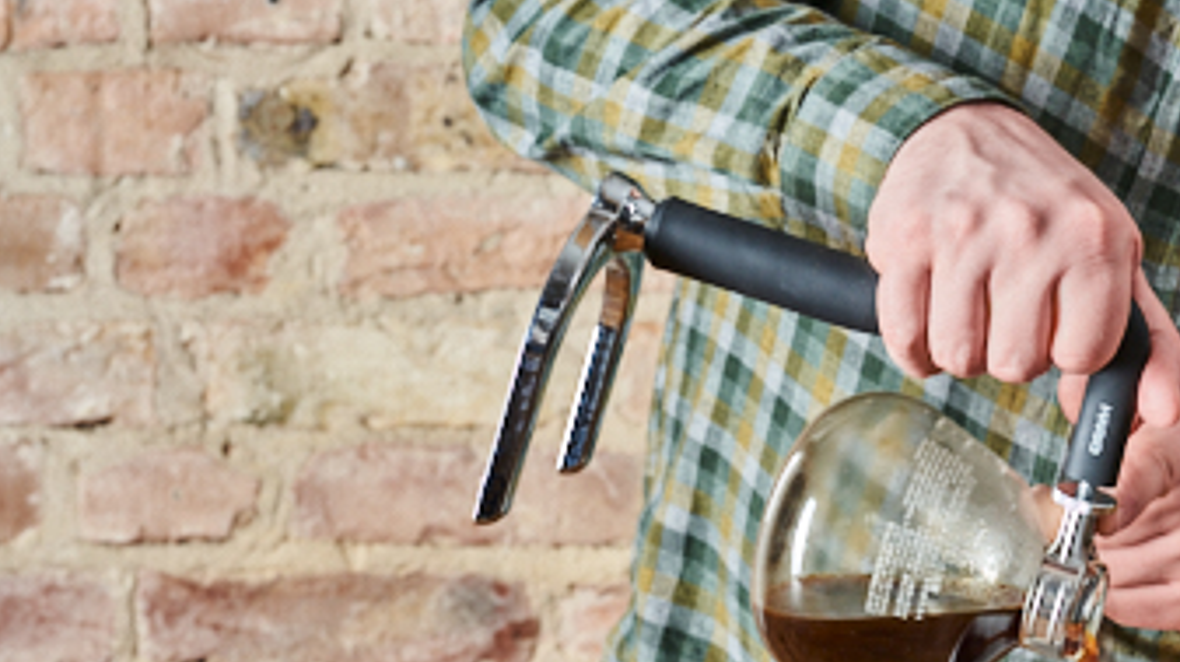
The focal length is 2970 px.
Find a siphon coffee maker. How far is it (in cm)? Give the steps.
Position in the image: (856, 478)
Endpoints: (554, 267), (1094, 639)
Span in pixels = √((1094 − 554)² + (639 − 267)²) = 656 px
True span ≈ 23.9 cm
Distance = focal length × true span ÷ span in pixels = 2970 × 23.9 ÷ 656 = 108.2 cm
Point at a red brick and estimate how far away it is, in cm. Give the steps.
Position in the image: (337, 621)
Endpoints: (141, 621), (537, 625)
Span in pixels = √((537 − 141)² + (625 − 621)²) = 396 px
True span ≈ 22.9 cm
Distance = focal length × true span ÷ span in pixels = 2970 × 22.9 ÷ 396 = 171.8 cm
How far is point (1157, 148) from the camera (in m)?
1.282
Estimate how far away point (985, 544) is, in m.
1.086
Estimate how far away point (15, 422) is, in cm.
169.8
